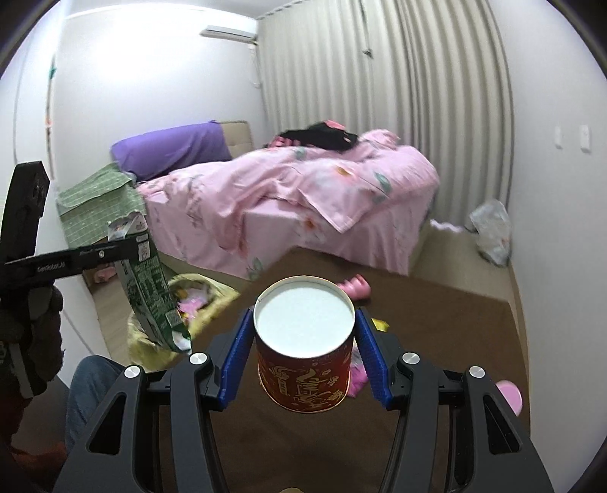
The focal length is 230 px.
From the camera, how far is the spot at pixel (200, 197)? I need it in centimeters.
68.7 cm
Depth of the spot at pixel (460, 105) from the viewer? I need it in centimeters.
136.5 cm
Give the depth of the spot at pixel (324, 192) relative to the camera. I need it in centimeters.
51.8 cm
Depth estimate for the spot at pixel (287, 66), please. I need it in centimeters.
209.0 cm
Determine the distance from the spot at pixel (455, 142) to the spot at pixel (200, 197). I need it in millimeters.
2033 mm
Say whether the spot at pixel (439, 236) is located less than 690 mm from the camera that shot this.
no
